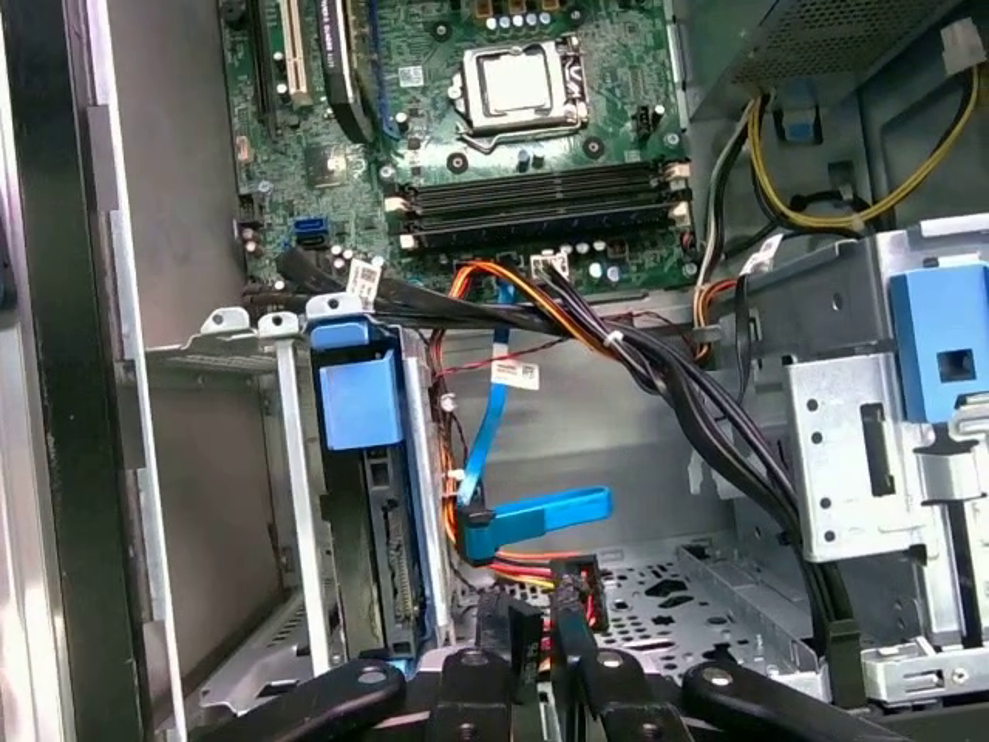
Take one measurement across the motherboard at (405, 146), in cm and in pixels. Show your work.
Real size ~ 24.3 cm
Opposite edges: (234, 146), (683, 146)
Apparent size = 683 - 234 = 449 px
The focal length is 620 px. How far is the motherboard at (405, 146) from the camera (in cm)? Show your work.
Depth = focal length * real size / apparent size = 620 * 24.3 / 449 = 33.6 cm
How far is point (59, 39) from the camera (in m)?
0.173
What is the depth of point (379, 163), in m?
0.331
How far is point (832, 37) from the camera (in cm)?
27.3
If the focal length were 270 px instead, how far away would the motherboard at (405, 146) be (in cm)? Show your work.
Depth = focal length * real size / apparent size = 270 * 24.3 / 449 = 14.6 cm
